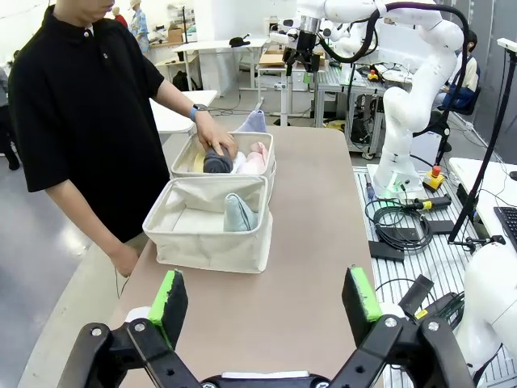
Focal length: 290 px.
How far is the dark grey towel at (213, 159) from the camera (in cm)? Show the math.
True size ≈ 8.0 cm
Edges: (204, 160), (231, 159)
Apparent size = sqrt((231 - 204)^2 + (160 - 159)^2) = 27 px
Distance = focal length * true size / apparent size = 290 * 8.0 / 27 = 85.9 cm
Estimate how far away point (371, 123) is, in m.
2.737
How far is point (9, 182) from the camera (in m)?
2.711
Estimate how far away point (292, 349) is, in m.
0.530
